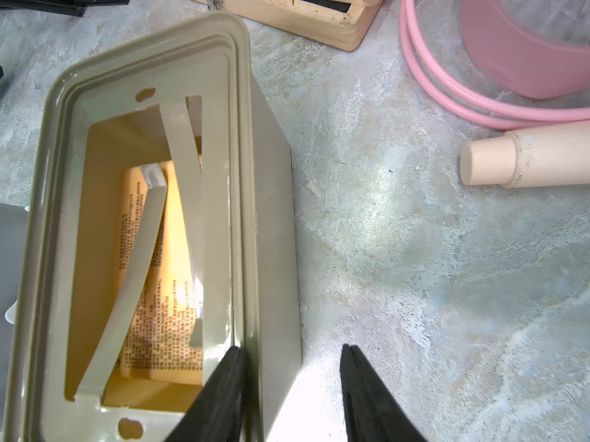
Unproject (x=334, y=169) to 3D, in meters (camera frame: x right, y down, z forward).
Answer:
(0.028, -0.034, 0.177)

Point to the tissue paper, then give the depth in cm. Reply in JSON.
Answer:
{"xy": [175, 245], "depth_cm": 12.4}

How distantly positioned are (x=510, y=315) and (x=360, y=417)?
123mm

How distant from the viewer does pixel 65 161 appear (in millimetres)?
124

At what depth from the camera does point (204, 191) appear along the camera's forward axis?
4.56 inches

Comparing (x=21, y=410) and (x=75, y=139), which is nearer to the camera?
(x=21, y=410)

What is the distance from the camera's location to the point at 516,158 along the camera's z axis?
0.13 metres

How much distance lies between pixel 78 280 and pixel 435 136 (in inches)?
8.39

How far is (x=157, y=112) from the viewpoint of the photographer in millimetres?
120

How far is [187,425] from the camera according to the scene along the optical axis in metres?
0.06

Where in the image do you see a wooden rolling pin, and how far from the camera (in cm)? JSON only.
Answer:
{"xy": [542, 157], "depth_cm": 13.1}

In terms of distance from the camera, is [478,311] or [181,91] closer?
[181,91]

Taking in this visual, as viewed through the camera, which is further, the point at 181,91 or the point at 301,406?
the point at 301,406

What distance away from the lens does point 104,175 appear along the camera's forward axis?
13.0 cm

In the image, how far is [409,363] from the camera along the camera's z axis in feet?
0.50

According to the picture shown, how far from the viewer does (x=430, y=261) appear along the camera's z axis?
6.17 inches

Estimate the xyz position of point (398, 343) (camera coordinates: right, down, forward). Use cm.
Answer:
(6.4, 7.0, 15.6)

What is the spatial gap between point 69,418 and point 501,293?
0.22 meters

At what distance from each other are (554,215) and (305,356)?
16.7 cm
